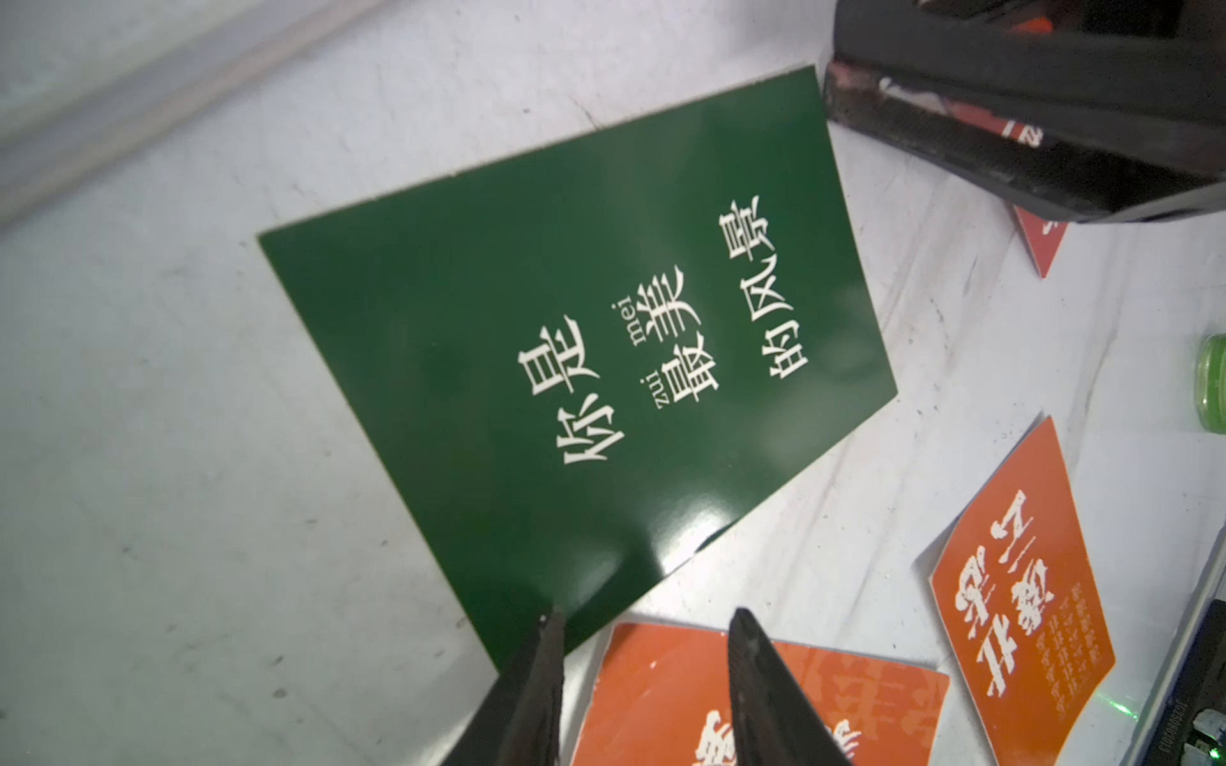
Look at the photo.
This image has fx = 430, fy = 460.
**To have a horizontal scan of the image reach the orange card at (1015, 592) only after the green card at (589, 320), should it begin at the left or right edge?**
left

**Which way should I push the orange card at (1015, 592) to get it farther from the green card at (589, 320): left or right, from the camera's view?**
right

